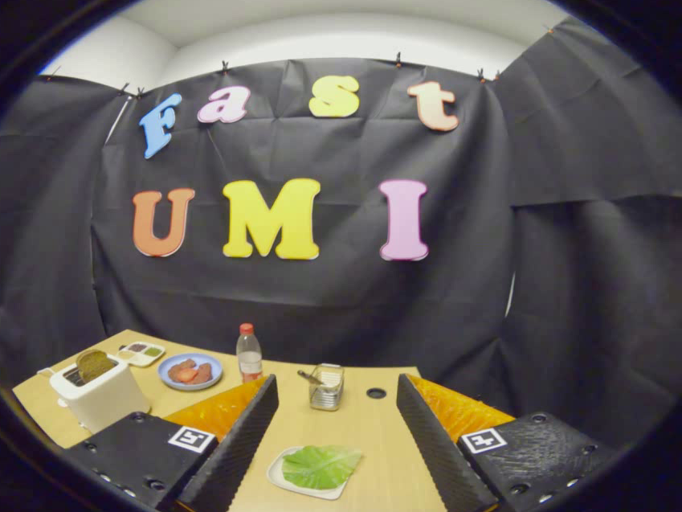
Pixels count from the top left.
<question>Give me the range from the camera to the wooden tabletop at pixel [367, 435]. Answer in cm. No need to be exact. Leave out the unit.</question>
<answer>42</answer>
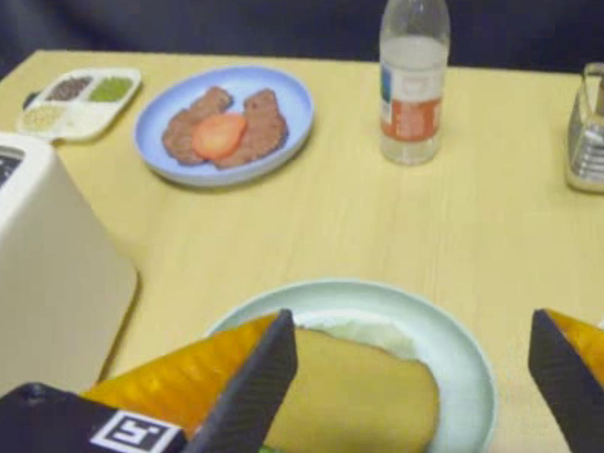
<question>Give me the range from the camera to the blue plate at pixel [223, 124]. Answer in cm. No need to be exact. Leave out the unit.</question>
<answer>51</answer>
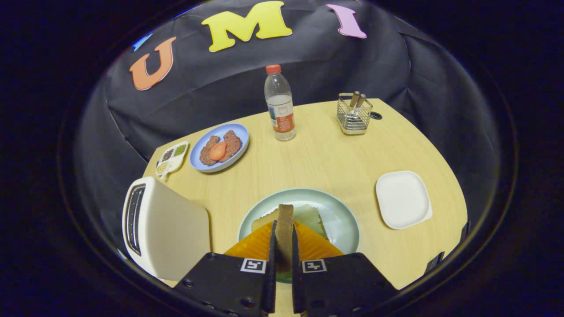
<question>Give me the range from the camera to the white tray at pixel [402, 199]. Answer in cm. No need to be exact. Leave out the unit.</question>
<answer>22</answer>
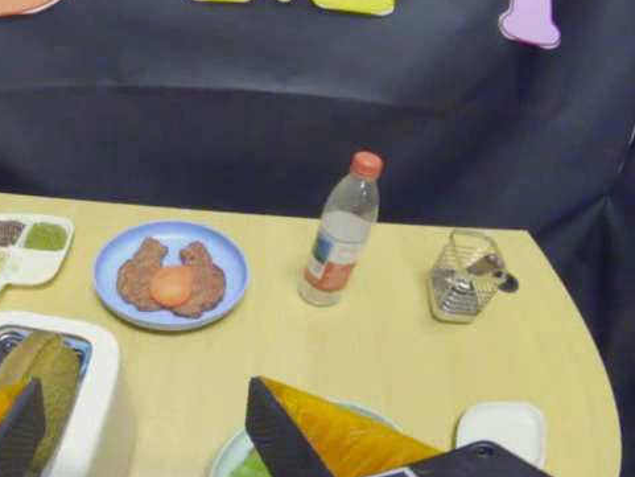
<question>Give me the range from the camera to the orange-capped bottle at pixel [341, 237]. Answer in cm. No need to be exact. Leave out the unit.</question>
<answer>49</answer>
